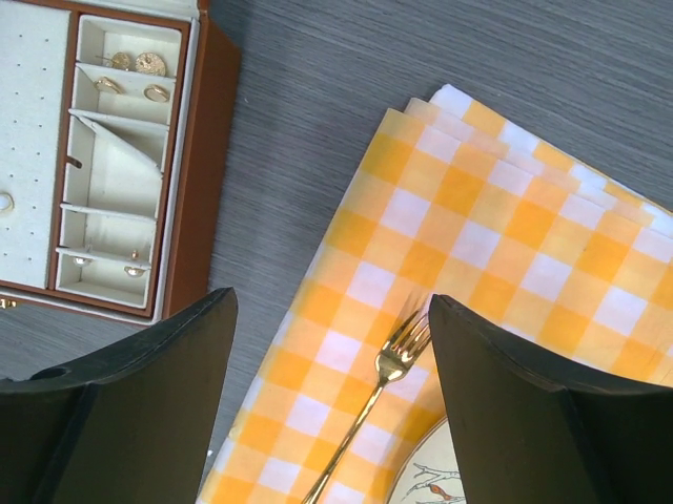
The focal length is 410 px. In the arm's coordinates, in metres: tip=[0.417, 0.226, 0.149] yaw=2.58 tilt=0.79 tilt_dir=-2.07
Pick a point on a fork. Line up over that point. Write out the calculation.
Fork: at (398, 354)
Going straight down, the gripper lands at: (345, 262)
Offset right in the picture ≈ 0.036 m
Offset up in the picture ≈ -0.063 m
Picture right, in the arm's axes = (cos(yaw), sin(yaw)) = (cos(2.58), sin(2.58)) = (-0.846, 0.533)
Picture up, in the arm's axes = (-sin(yaw), cos(yaw)) = (-0.533, -0.846)
Move = offset right × picture right + offset up × picture up = 0.036 × (-0.846, 0.533) + (-0.063) × (-0.533, -0.846) = (0.003, 0.072) m
New position = tip + move = (0.417, 0.226) + (0.003, 0.072) = (0.420, 0.298) m
Distance to move = √(0.003² + 0.072²) = 0.072 m
Lined up to begin with (within 0.02 m)? 0.072 ≥ 0.02, so no
